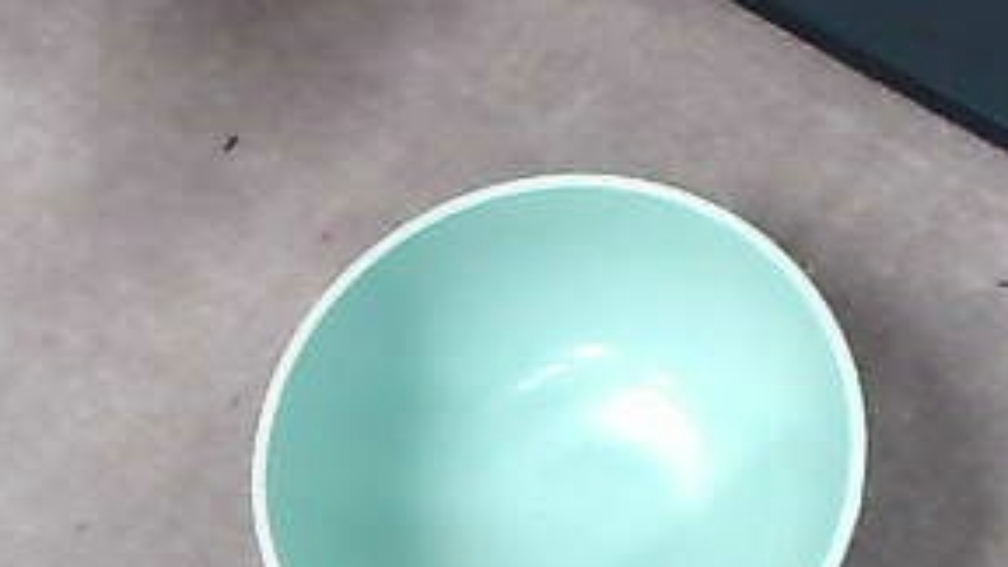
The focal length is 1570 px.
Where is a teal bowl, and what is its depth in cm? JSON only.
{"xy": [558, 456], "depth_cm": 36.2}
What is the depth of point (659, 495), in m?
0.352
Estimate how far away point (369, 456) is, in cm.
35.2
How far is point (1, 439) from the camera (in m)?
0.414
